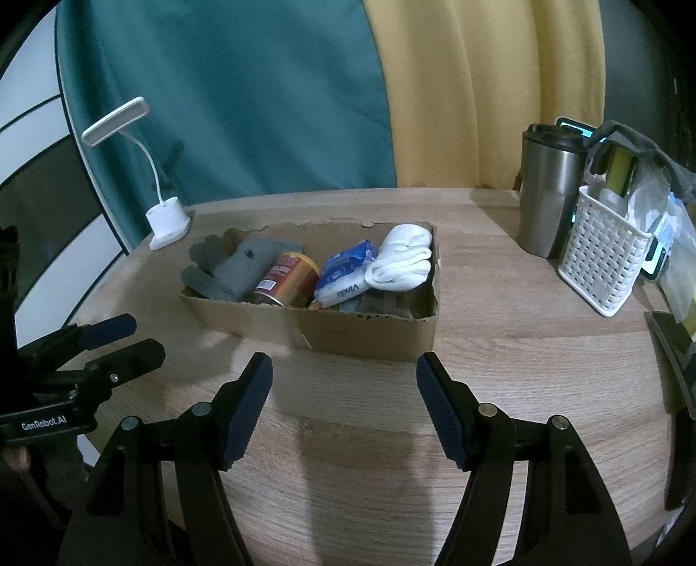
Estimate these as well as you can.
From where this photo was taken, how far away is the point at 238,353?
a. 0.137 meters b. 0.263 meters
b.

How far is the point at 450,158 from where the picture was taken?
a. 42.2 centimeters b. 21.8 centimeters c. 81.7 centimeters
a.

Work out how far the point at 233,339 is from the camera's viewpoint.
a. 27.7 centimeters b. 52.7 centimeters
a.

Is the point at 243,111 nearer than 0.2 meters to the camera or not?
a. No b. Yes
a.

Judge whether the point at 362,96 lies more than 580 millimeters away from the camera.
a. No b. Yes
a.

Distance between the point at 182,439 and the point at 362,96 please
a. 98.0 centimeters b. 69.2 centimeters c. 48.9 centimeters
c.

